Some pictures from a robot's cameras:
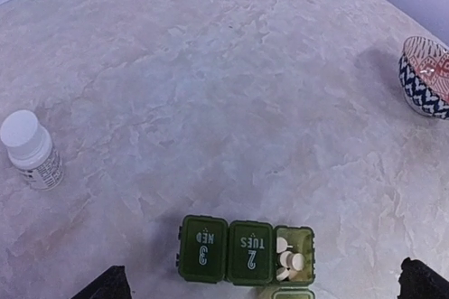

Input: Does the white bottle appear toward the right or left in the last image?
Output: Left
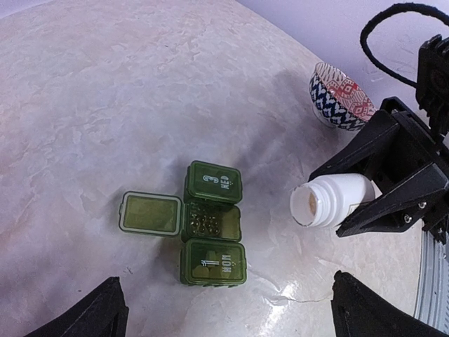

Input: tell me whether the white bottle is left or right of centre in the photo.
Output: Right
